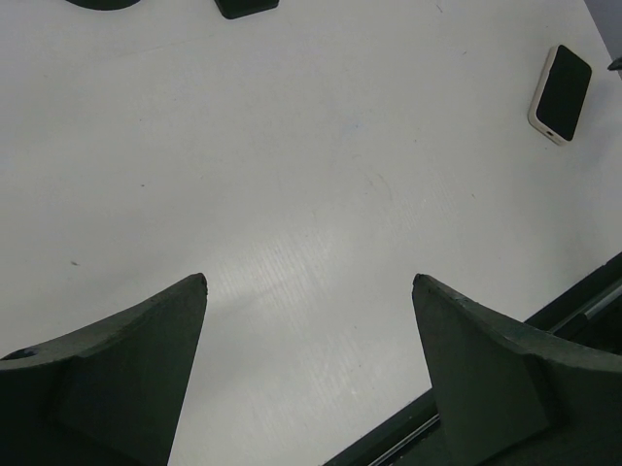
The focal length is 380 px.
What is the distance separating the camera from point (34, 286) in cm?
31.5

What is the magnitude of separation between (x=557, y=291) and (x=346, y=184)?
1.047 ft

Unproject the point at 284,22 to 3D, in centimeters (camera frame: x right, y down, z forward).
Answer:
(-3.3, -24.3, 42.4)

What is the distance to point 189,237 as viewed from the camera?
1.178ft

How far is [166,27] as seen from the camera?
0.381 m

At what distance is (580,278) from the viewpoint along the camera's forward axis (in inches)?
20.08

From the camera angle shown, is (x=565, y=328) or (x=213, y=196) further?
(x=565, y=328)

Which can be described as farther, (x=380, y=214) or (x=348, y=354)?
(x=380, y=214)

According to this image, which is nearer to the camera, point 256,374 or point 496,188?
point 256,374

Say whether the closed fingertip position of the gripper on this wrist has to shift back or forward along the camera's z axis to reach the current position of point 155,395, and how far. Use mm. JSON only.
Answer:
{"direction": "back", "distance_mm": 47}

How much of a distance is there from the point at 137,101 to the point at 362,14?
28.7 cm

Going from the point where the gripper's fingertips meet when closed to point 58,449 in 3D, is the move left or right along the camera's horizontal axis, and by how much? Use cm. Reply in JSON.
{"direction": "left", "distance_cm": 4.4}

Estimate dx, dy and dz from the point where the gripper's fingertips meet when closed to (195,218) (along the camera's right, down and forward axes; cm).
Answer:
(-11.0, -3.6, 21.4)

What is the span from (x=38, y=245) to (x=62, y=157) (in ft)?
0.261

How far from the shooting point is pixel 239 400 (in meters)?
0.353

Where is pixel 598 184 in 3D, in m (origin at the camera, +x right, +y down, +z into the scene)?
(0.413, -0.079, 0.546)

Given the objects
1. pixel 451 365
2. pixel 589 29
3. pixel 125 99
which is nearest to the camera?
pixel 451 365

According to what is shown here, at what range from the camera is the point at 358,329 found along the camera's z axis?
1.310ft

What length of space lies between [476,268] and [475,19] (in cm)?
34.3

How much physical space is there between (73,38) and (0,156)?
0.129m

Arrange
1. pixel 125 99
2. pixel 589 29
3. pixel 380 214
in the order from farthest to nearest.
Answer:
pixel 589 29
pixel 380 214
pixel 125 99

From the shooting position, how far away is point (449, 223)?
0.454m

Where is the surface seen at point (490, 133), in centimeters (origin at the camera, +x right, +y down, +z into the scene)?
(23.2, -13.8, 49.6)

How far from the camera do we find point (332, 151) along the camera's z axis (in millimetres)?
420

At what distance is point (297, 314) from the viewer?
381 mm

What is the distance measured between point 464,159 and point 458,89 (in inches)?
3.71

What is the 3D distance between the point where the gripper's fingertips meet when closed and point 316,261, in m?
0.246
